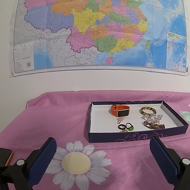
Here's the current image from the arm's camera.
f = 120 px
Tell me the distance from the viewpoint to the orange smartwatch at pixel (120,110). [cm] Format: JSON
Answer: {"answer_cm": 37.0}
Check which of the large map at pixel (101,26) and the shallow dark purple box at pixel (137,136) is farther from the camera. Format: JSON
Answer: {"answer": "large map"}
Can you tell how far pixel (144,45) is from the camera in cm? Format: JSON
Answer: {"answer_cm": 44.8}
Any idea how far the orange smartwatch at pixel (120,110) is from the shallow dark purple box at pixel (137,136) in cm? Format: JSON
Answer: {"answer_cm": 12.3}
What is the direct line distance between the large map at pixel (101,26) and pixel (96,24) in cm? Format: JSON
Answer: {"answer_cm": 2.4}
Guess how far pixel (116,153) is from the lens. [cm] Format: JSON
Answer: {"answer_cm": 23.2}
